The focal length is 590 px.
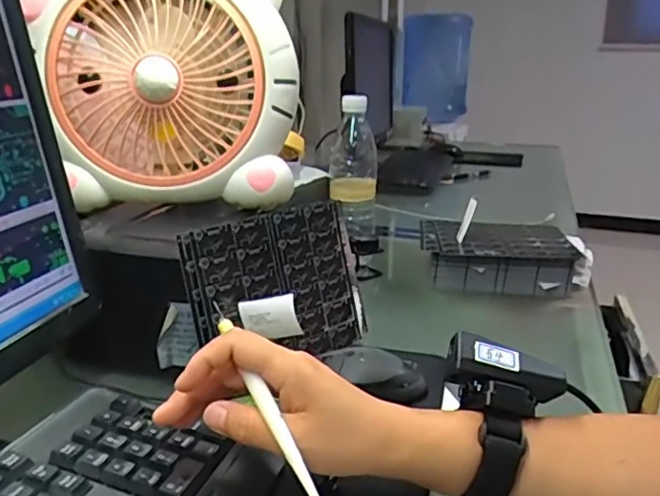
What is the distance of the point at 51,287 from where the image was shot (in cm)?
45.5

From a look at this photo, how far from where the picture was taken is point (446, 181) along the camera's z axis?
4.976 feet

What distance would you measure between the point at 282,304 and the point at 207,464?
150mm

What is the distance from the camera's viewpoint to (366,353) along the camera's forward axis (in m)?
0.503

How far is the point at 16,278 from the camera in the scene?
1.387 ft

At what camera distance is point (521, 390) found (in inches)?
14.34

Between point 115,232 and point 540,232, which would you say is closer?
point 115,232

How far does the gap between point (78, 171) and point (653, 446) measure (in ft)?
1.683

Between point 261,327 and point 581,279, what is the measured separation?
0.465 m

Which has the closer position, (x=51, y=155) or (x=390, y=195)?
(x=51, y=155)

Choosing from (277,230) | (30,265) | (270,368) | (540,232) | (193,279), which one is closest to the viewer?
(270,368)

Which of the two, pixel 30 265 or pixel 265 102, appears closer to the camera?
pixel 30 265

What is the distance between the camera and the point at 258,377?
0.344 meters

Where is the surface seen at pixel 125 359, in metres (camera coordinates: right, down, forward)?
(-0.182, 0.099, 0.527)

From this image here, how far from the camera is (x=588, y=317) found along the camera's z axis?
0.680m

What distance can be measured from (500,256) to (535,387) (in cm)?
36.6

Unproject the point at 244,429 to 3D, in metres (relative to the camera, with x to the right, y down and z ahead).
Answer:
(-0.048, 0.102, 0.333)

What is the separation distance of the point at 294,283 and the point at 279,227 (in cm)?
5.5

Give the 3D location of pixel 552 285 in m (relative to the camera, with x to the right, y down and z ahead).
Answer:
(0.277, 0.047, 0.738)

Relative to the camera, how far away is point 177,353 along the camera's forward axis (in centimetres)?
51.8

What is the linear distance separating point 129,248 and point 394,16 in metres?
1.474

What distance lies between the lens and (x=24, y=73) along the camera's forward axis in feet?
1.422

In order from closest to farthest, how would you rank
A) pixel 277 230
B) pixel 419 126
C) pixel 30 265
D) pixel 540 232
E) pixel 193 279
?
pixel 30 265
pixel 193 279
pixel 277 230
pixel 540 232
pixel 419 126
